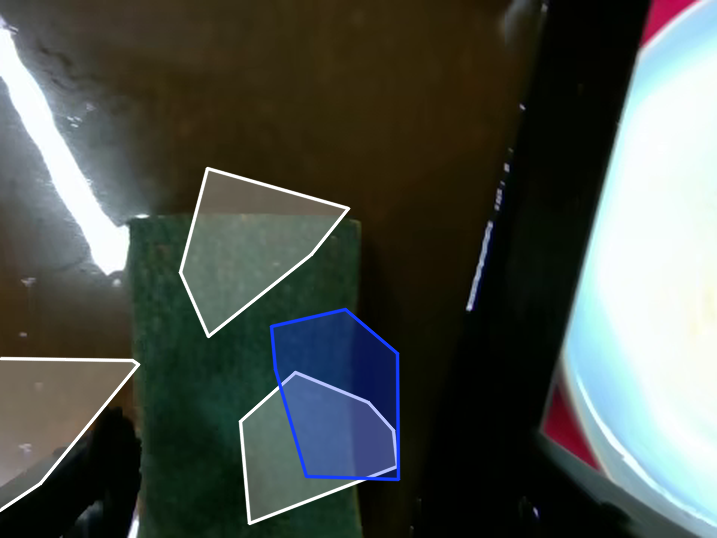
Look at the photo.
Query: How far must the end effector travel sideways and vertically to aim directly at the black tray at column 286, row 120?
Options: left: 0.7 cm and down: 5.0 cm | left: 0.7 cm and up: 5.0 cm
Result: left: 0.7 cm and up: 5.0 cm
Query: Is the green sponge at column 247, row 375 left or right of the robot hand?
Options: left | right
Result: left
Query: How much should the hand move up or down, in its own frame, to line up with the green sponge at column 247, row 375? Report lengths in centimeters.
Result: up: 0.2 cm
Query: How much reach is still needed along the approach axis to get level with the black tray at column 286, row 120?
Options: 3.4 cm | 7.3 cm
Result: 7.3 cm
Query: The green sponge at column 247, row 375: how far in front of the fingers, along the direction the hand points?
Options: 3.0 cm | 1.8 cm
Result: 1.8 cm
